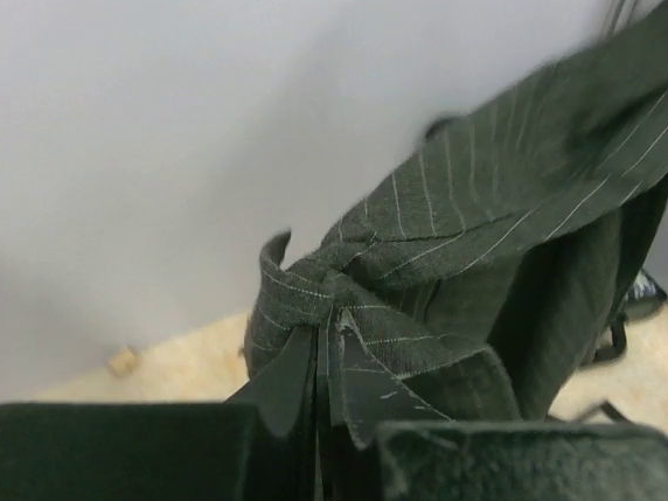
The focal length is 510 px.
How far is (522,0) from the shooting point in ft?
2.399

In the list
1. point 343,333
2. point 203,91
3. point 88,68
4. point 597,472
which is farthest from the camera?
point 203,91

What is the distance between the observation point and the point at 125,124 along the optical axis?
557mm

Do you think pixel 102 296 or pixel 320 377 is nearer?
pixel 320 377

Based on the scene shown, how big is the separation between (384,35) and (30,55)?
40.8cm

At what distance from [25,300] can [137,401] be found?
20.7 cm

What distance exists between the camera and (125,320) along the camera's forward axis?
2.398 ft

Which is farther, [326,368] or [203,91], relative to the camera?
[203,91]

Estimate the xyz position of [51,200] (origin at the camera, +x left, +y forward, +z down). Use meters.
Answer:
(0.321, 0.566, -0.057)

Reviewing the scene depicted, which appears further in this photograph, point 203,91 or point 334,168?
point 334,168

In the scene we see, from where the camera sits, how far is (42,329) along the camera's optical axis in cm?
66.8

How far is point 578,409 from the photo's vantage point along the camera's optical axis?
2.352 feet

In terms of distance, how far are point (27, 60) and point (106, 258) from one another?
0.263 metres

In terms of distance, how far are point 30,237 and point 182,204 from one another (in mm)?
180

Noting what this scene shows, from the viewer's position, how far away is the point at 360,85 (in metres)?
0.685

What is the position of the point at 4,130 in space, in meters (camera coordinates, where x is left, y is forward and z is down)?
(0.331, 0.498, -0.121)

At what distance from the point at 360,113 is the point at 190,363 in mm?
447

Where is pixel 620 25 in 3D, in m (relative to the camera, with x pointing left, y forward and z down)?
(-0.466, 0.823, -0.367)

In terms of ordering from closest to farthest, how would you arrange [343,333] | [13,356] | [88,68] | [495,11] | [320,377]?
[320,377] → [343,333] → [88,68] → [13,356] → [495,11]

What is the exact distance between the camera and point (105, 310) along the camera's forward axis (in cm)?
70.1

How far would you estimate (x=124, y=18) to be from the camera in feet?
1.620

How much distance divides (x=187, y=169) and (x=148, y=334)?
28.8cm

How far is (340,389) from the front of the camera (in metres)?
0.087
